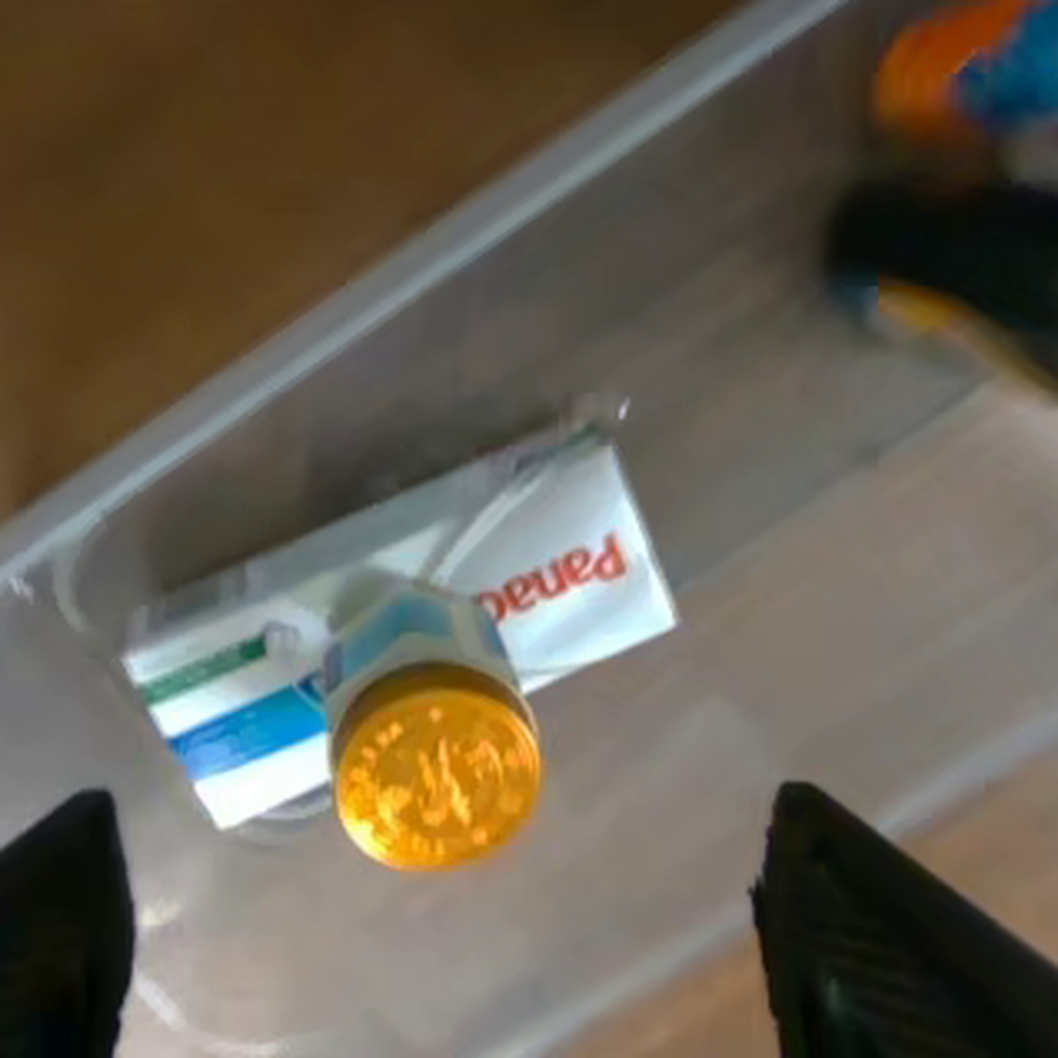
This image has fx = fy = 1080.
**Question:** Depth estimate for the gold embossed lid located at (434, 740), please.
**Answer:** 20.1 cm from the camera.

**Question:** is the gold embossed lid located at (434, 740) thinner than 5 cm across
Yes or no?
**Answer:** Yes.

